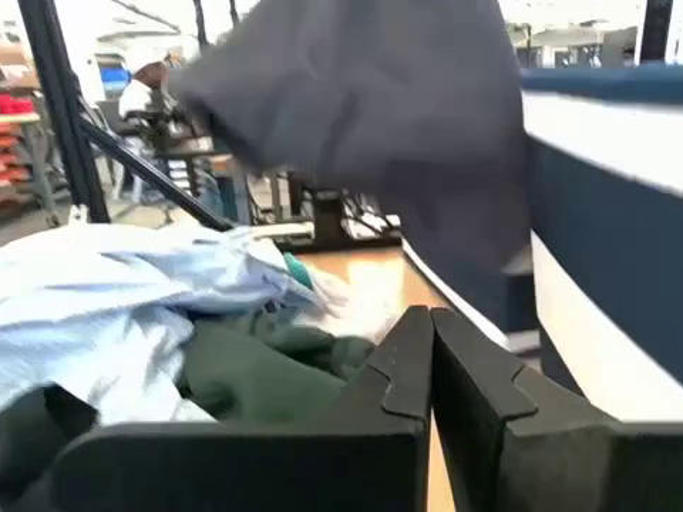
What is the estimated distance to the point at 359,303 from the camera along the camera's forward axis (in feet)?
1.671

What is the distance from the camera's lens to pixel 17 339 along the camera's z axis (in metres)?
0.315

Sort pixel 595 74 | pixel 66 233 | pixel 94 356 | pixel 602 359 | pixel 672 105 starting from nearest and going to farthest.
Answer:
pixel 672 105, pixel 595 74, pixel 602 359, pixel 94 356, pixel 66 233

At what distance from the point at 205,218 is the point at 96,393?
1.613 ft

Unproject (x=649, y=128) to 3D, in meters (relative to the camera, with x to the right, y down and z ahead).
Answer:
(0.098, -0.041, 0.137)

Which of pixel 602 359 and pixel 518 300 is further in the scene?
pixel 518 300

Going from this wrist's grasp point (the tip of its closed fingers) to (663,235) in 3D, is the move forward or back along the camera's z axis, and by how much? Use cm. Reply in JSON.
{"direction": "forward", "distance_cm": 3.8}

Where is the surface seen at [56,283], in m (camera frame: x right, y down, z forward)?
(-0.200, 0.020, 0.343)

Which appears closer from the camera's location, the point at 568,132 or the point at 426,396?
the point at 426,396

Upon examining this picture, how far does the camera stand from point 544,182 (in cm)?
25.5

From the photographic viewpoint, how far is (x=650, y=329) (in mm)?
168

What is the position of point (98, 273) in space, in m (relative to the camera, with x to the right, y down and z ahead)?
(-0.182, 0.013, 0.365)

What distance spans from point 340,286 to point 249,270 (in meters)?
0.129

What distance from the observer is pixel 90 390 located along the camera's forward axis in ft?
1.000

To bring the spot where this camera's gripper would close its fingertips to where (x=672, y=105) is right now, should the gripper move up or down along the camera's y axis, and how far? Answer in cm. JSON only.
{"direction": "up", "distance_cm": 6.2}

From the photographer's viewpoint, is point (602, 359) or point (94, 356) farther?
point (94, 356)

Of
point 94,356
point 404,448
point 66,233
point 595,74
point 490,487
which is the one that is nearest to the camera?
point 404,448

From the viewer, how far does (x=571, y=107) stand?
0.194 meters

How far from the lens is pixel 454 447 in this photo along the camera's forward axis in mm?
79

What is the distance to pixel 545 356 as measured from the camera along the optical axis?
0.320 metres

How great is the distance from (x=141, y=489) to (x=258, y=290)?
42.3cm

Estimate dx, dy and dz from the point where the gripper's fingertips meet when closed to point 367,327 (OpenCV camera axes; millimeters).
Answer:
(6, 52, 349)

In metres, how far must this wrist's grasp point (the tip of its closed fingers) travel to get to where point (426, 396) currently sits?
0.044

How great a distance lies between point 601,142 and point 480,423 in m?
0.153

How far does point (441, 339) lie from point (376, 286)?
53.6 centimetres

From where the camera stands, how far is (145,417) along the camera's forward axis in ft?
1.015

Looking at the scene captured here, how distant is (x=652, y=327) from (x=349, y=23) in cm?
22.9
